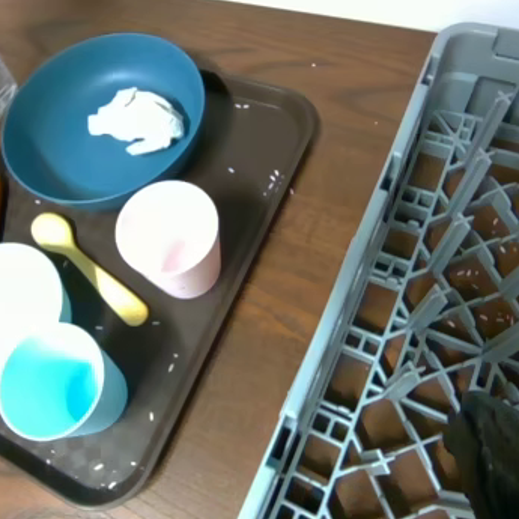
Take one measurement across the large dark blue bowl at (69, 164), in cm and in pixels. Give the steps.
Physical span ≈ 20.2 cm
Edges: (11, 174), (198, 67)
Apparent span = √((198 - 11)² + (174 - 67)²) = 215 px
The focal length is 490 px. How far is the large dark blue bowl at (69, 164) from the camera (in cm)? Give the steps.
Distance from the camera = focal length × physical span / apparent span = 490 × 20.2 / 215 = 46.0 cm
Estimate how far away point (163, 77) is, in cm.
50.0
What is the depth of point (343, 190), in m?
0.440
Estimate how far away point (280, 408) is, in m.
0.374
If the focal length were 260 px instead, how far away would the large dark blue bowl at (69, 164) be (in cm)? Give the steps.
Distance from the camera = focal length × physical span / apparent span = 260 × 20.2 / 215 = 24.4 cm
